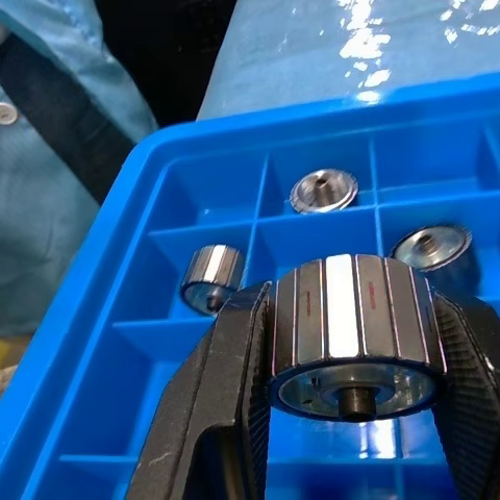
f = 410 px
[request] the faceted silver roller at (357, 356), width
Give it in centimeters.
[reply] It's about 3 centimeters across.
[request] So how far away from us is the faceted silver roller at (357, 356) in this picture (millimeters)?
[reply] 68 millimeters.
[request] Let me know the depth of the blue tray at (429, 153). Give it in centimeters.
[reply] The blue tray at (429, 153) sits about 18 centimeters away.
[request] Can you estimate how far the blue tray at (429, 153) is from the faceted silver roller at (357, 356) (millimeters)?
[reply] Roughly 141 millimeters.
